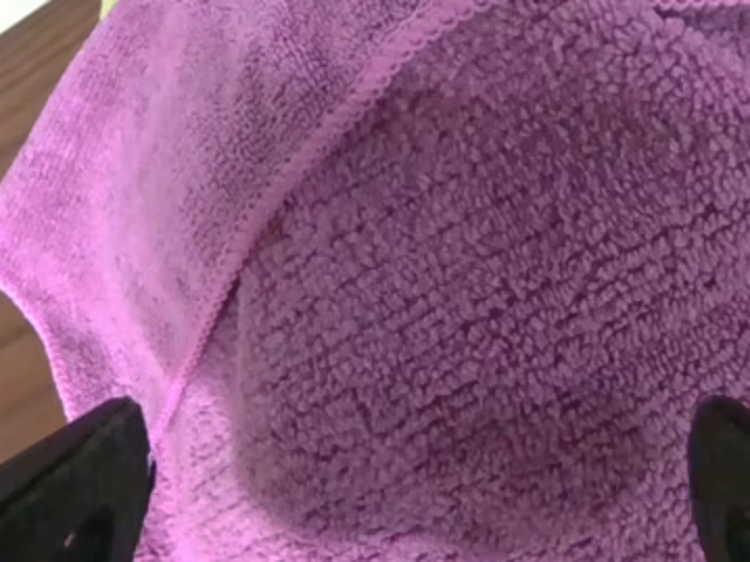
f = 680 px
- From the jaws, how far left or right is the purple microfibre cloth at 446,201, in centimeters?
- 0.6 cm right, approximately.
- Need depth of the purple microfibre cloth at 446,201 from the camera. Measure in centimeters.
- Looks like 10.8 cm.
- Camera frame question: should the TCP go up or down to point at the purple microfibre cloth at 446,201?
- Go up.
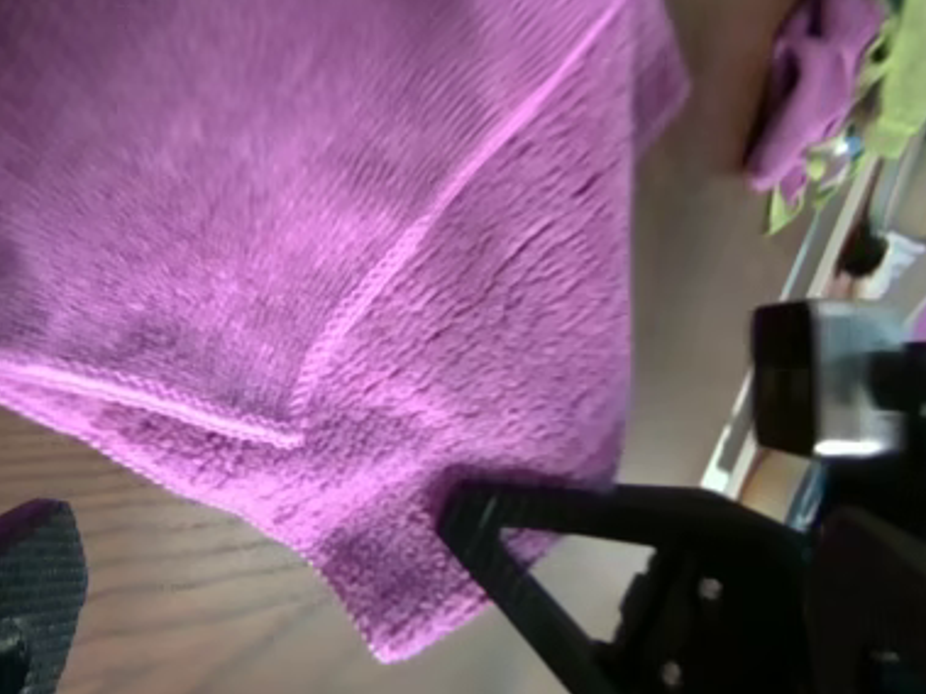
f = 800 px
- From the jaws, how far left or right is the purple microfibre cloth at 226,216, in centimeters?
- 3.9 cm left, approximately.
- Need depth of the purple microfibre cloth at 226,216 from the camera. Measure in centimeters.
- Looks like 14.9 cm.
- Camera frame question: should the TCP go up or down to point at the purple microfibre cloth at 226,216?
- Go up.
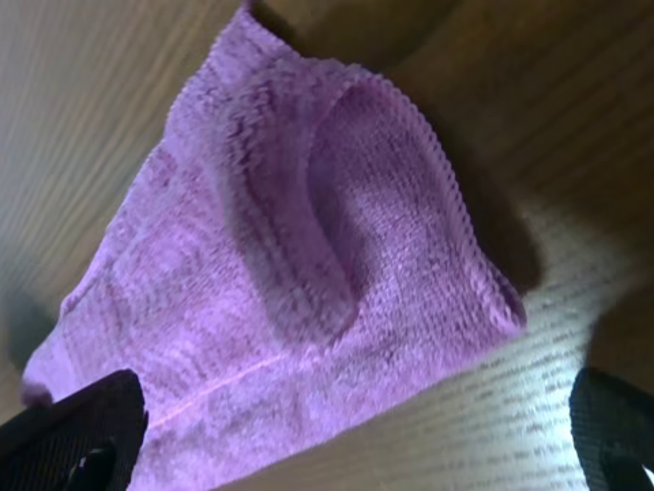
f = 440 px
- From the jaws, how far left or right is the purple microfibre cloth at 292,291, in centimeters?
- 1.4 cm left, approximately.
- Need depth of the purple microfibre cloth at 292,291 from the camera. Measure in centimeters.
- Looks like 10.6 cm.
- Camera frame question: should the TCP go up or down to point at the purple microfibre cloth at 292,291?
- Go up.
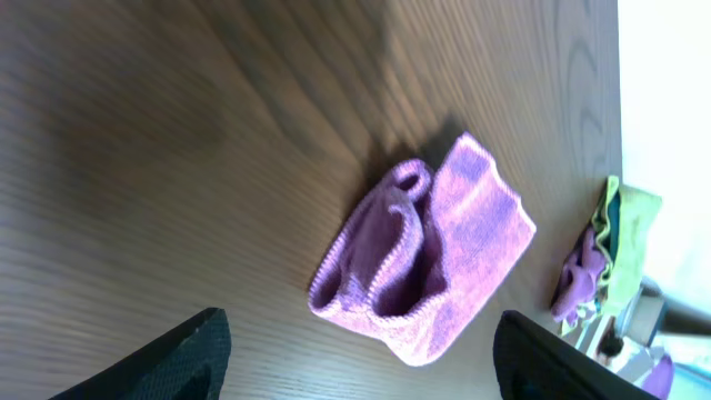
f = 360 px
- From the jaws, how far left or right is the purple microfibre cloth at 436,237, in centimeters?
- 4.1 cm right, approximately.
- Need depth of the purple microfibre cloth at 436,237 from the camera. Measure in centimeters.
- Looks like 18.6 cm.
